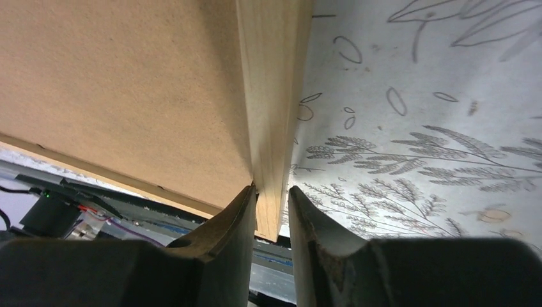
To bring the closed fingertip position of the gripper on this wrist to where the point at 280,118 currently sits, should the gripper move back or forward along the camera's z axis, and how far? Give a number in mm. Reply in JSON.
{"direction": "back", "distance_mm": 46}

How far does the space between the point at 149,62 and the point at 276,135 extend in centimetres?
5.7

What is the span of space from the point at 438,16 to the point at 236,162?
0.11 metres

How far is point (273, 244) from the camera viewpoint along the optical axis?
0.959 ft

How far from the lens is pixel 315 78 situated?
9.3 centimetres

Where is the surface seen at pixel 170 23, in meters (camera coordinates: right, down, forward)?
(-0.033, -0.043, 0.088)

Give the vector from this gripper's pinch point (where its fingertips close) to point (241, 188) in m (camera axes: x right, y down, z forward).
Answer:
(-0.020, 0.002, 0.028)

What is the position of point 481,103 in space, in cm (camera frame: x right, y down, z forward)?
(6.1, -1.6, 8.1)

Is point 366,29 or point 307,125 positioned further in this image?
point 307,125

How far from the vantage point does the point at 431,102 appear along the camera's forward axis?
3.40 inches

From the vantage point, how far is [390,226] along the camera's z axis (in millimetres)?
167

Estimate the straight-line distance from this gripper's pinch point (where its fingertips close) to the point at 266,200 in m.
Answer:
0.02

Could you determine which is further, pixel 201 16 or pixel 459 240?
pixel 201 16

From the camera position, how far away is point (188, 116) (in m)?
0.13

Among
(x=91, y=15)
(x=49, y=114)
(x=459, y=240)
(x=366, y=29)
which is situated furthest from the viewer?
(x=49, y=114)

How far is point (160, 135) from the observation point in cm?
15.3

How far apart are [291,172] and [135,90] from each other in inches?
3.41

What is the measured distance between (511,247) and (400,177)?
96 millimetres

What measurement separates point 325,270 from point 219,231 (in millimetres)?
43

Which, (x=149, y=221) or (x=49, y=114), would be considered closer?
(x=49, y=114)

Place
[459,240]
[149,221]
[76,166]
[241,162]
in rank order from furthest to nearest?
[149,221], [76,166], [241,162], [459,240]

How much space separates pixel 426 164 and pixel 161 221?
0.37m

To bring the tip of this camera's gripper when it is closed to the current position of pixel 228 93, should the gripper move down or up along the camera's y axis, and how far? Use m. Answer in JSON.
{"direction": "up", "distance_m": 0.043}

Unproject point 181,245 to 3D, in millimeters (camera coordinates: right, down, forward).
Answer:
(-24, 23, 72)

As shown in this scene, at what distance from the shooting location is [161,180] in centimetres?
21.3

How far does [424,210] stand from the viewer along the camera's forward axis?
0.459 ft

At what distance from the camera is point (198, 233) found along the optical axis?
8.3 centimetres
